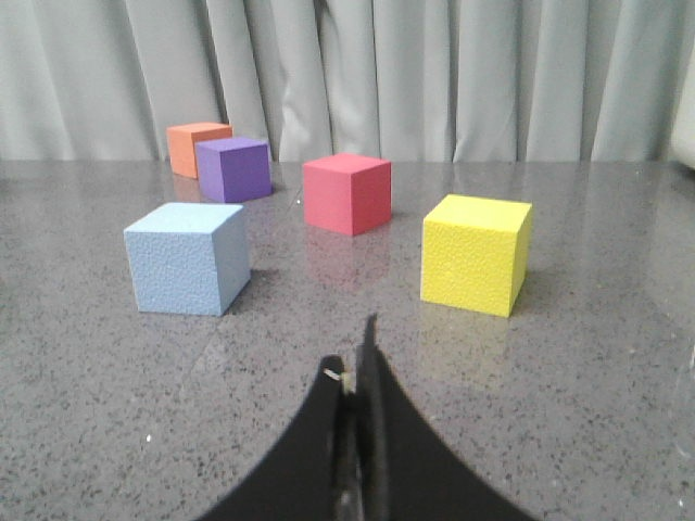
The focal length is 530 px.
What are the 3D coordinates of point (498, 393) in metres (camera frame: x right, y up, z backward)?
(0.079, -0.074, -0.274)

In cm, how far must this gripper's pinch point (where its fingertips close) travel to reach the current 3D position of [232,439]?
15.3

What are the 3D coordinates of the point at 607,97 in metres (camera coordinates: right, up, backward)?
(0.342, 0.196, -0.701)

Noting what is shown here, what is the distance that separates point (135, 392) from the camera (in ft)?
0.93

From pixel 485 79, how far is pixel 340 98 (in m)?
0.20

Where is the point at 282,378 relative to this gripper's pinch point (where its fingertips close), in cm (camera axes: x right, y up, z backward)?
(-3.6, -3.9, -17.3)

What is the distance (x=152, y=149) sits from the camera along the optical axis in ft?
2.62

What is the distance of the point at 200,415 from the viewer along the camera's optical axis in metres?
0.26

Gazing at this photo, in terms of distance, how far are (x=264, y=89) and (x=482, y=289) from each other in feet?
1.73

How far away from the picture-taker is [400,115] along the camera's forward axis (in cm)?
74.6

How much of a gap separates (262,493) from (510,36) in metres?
0.72

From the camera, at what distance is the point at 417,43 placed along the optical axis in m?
0.71

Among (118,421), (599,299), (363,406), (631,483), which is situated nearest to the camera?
(363,406)

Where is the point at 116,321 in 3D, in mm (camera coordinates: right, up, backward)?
(-149, -49, -353)

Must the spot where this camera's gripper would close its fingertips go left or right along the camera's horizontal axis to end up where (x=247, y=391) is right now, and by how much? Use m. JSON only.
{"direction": "left", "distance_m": 0.054}

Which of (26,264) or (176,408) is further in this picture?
(26,264)

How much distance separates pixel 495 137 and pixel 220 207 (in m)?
0.48

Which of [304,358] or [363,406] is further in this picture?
[304,358]

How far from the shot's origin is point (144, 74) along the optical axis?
74.7 centimetres

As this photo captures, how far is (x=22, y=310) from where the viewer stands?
36.9 cm

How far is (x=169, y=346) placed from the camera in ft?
1.06

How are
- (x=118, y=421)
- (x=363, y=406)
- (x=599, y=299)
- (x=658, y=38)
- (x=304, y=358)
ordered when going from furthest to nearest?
(x=658, y=38) → (x=599, y=299) → (x=304, y=358) → (x=118, y=421) → (x=363, y=406)

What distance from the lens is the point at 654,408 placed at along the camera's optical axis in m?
0.26

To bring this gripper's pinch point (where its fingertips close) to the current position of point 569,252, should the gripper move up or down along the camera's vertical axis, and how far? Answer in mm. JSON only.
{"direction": "up", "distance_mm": 28}

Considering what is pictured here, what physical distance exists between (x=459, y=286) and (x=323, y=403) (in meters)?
0.27

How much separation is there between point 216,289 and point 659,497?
0.850 ft

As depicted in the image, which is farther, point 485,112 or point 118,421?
point 485,112
